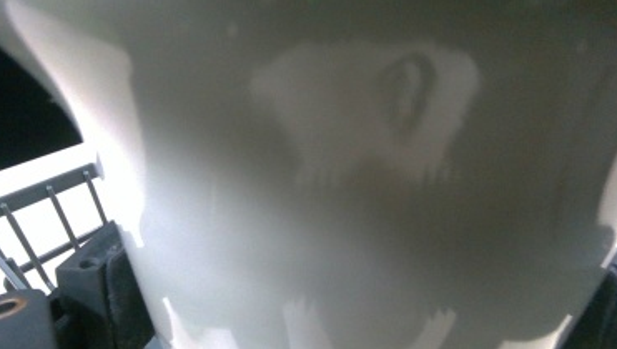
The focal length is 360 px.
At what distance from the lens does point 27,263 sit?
19.2 centimetres

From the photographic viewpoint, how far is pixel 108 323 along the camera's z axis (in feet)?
0.212

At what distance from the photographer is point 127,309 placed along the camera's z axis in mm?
68

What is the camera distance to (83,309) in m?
0.064

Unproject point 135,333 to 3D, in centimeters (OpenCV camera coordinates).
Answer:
(-3.4, 3.1, 6.9)

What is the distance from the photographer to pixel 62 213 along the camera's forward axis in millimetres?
196

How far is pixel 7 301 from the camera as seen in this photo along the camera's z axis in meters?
0.060

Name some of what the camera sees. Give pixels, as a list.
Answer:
- tumbler (366, 191)

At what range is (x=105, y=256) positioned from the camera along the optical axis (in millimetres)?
66

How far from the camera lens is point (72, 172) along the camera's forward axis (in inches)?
7.57
